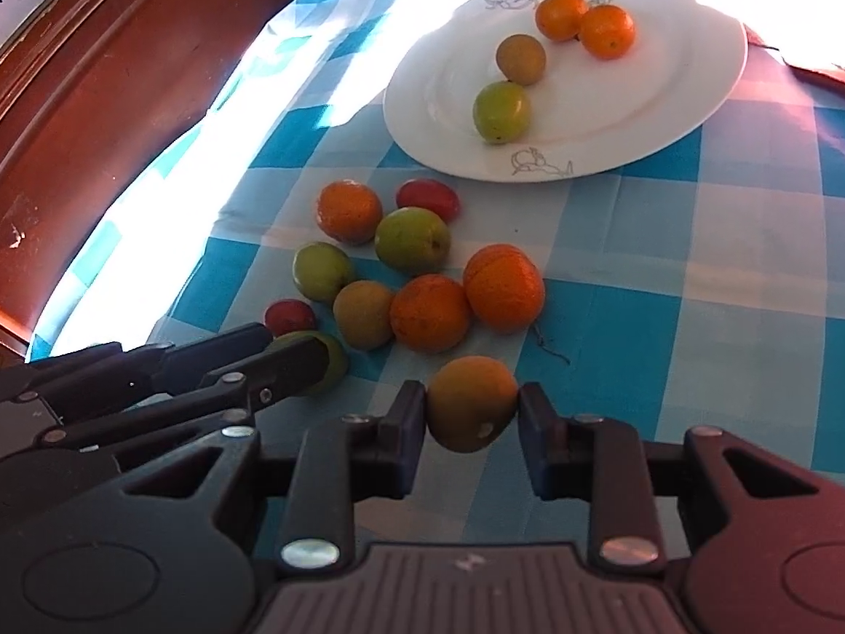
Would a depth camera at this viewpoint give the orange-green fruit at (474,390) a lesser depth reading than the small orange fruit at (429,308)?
yes
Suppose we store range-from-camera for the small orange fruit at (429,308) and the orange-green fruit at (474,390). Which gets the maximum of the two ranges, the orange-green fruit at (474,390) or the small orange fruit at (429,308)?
the small orange fruit
